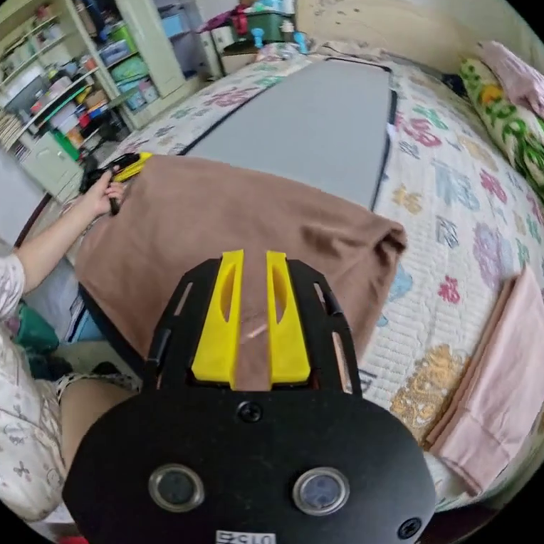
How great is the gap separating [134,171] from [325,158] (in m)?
0.575

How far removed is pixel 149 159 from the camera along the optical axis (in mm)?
498

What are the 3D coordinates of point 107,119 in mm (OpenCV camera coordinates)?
(-2023, -1871, 1490)

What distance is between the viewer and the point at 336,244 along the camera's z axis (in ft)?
1.078

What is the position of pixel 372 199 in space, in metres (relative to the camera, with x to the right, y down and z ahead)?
(0.225, -0.154, 0.397)

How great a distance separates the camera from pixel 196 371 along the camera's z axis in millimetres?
61

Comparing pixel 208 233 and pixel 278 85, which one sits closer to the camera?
pixel 208 233

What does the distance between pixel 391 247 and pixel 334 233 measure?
115 mm

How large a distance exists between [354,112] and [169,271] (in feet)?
2.552

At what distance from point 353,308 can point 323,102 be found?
0.761m

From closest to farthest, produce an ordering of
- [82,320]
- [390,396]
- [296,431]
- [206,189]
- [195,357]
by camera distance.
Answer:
[296,431]
[195,357]
[390,396]
[206,189]
[82,320]

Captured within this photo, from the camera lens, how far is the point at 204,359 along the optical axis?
6.4 cm

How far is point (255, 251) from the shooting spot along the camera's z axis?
1.123 feet

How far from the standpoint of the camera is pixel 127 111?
1.597m

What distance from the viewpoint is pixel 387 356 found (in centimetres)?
29.8

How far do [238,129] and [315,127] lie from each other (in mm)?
252

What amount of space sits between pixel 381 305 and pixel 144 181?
64.2 cm

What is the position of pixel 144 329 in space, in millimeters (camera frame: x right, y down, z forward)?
(-239, 113, 326)

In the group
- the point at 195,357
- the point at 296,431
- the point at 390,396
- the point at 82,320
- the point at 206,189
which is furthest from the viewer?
the point at 82,320

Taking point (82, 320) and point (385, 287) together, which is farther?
point (82, 320)

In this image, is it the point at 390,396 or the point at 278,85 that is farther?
the point at 278,85

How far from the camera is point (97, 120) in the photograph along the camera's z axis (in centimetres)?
147.2

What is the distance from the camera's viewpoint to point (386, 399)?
27.0 centimetres
